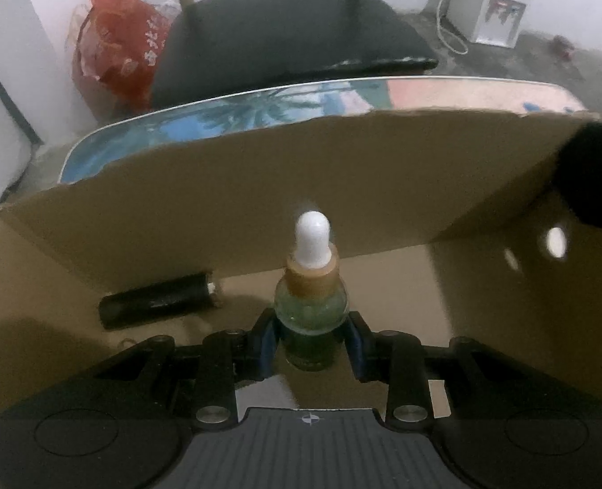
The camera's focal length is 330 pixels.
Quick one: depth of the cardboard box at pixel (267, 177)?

Approx. 13.6 centimetres.

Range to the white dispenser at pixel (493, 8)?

Approx. 90.6 centimetres.

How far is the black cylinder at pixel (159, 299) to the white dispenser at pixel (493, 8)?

Approx. 146.6 centimetres.

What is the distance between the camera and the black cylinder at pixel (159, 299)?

Approx. 18.2 centimetres.

